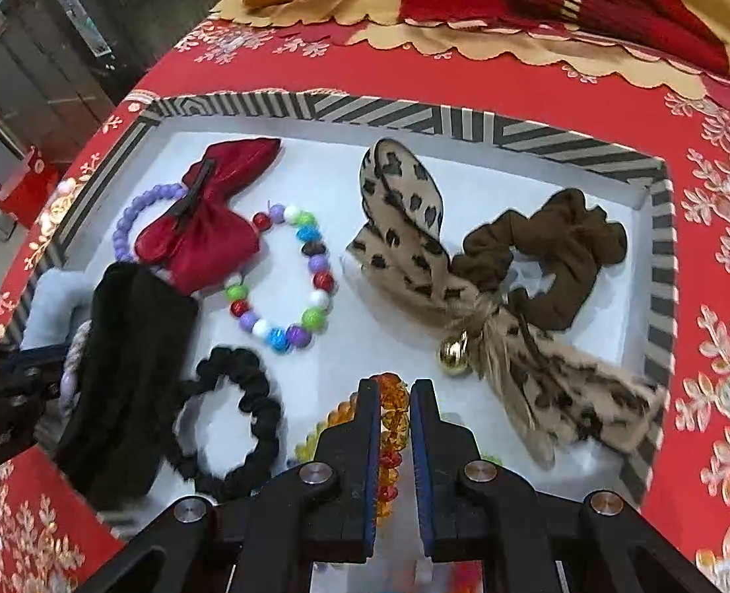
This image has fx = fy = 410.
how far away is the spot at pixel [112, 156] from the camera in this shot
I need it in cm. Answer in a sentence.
Its depth is about 23.6 cm.
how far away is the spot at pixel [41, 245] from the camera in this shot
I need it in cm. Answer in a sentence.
Its depth is about 26.4 cm.
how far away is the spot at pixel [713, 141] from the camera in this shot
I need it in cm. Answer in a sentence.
Its depth is about 17.2 cm.
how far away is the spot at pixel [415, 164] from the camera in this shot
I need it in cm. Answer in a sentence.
Its depth is about 14.1 cm.
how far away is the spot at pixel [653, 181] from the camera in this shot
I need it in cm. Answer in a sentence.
Its depth is about 14.1 cm.
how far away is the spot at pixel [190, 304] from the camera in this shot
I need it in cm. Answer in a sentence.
Its depth is about 18.7 cm.
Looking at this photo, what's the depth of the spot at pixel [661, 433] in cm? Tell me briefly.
Estimated at 9.4 cm.
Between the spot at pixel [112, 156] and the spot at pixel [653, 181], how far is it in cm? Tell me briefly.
About 32.5 cm.
